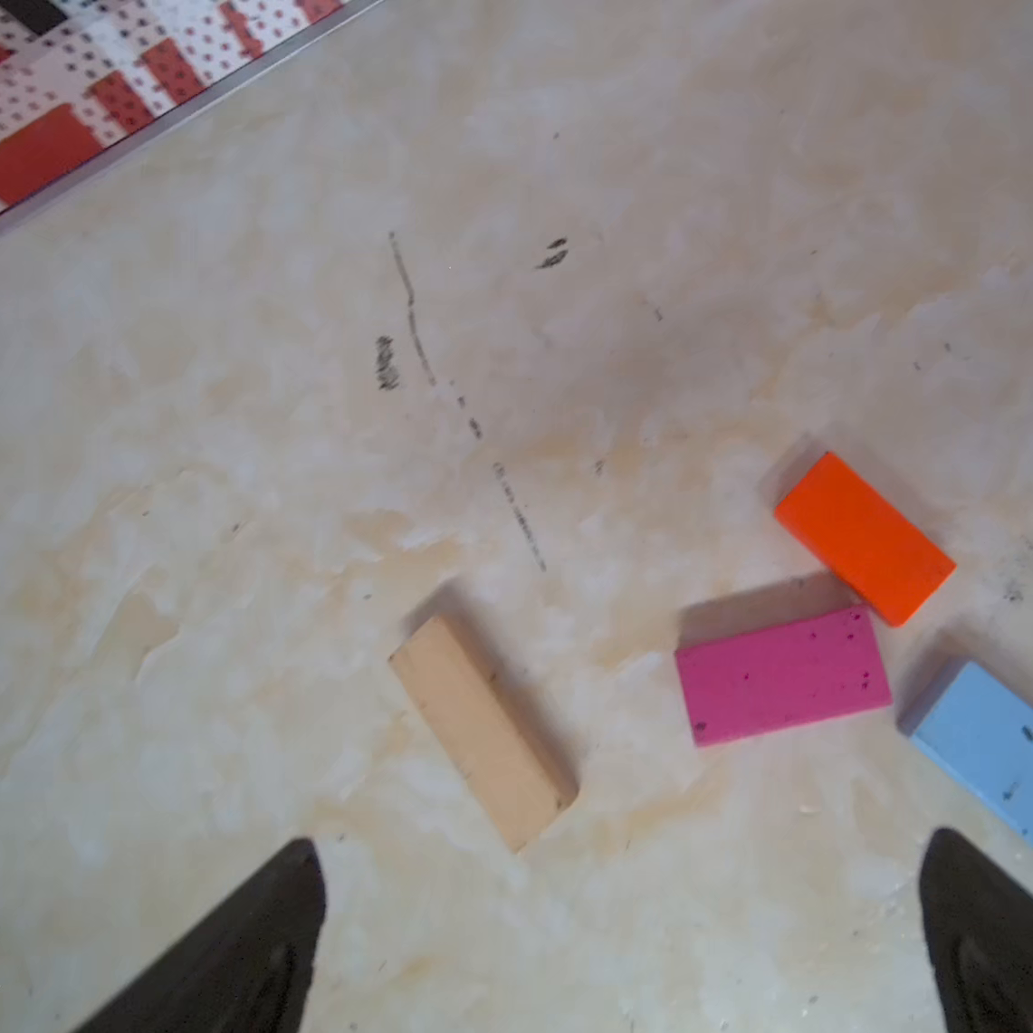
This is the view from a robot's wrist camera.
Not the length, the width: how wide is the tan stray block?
2.6 centimetres
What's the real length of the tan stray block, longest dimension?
7.4 centimetres
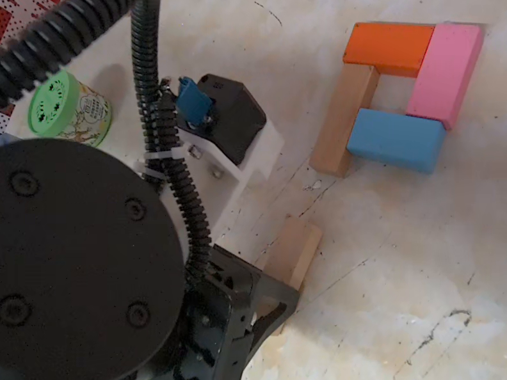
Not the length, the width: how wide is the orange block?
3.3 centimetres
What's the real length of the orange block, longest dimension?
5.8 centimetres
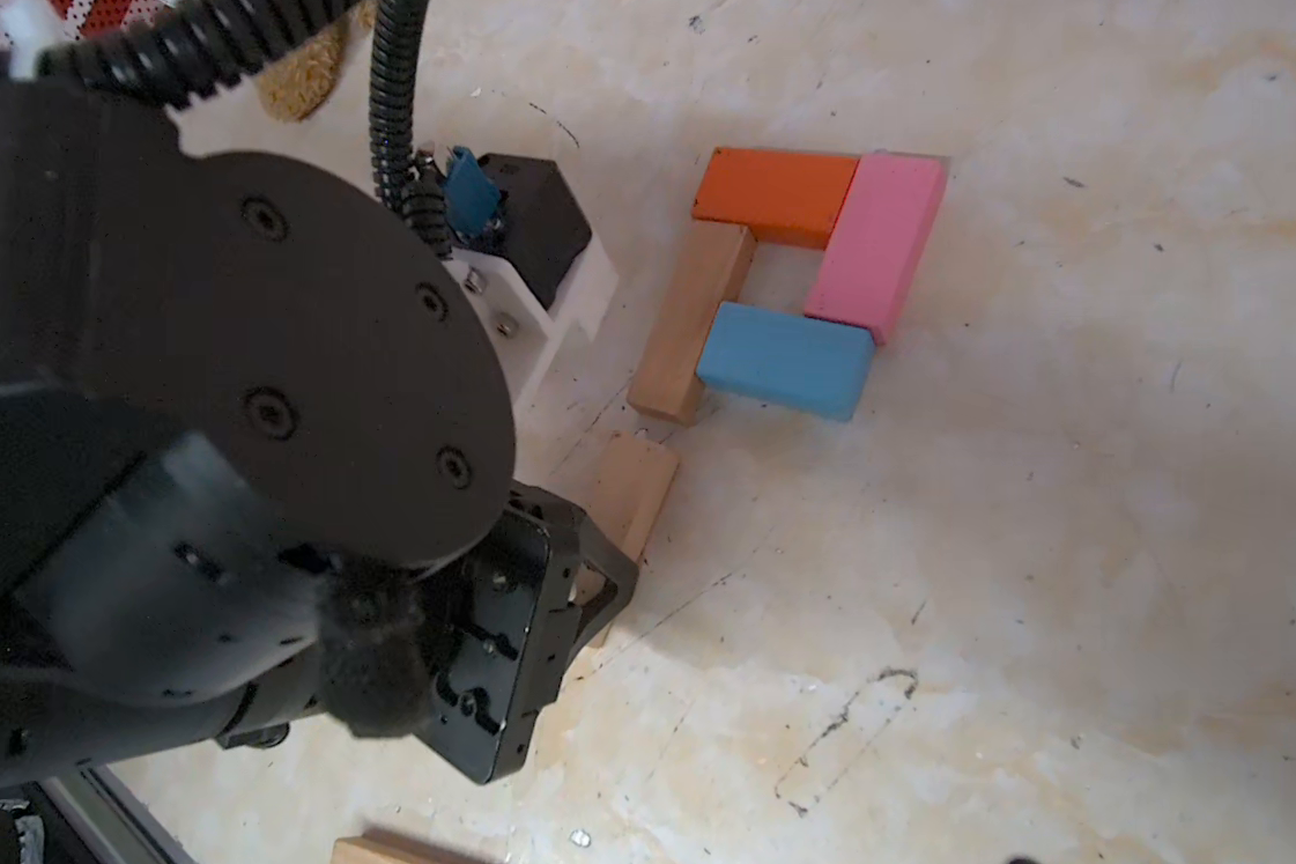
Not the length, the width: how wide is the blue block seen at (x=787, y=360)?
3.1 centimetres
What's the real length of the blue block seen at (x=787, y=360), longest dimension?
5.8 centimetres
